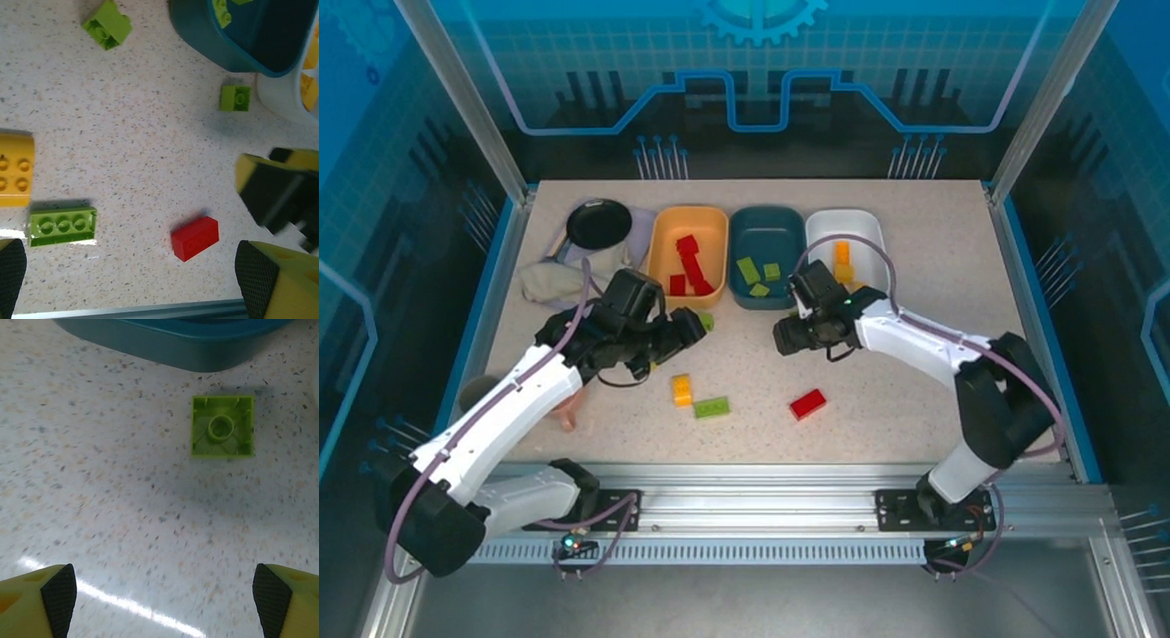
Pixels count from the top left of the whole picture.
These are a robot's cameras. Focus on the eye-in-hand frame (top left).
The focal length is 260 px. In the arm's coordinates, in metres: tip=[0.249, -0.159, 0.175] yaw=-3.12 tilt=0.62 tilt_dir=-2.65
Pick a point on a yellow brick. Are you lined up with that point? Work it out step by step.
Yellow brick: pixel (11, 169)
Spot straight below the gripper: (36, 169)
Gap right in the picture ~ -0.019 m
Gap up in the picture ~ 0.002 m
Picture right, in the arm's axes = (cos(yaw), sin(yaw)) = (cos(-3.12), sin(-3.12)) = (-1.000, -0.022)
Picture up, in the arm's axes = (-sin(yaw), cos(yaw)) = (0.022, -1.000)
Move = gap right * picture right + gap up * picture up = -0.019 * (-1.000, -0.022) + 0.002 * (0.022, -1.000) = (0.019, -0.002) m
New position = tip + move = (0.249, -0.159) + (0.019, -0.002) = (0.268, -0.161) m
Length of the move = sqrt(0.019**2 + (-0.002)**2) = 0.019 m
Lined up (within 0.02 m)? 0.019 < 0.02, so yes
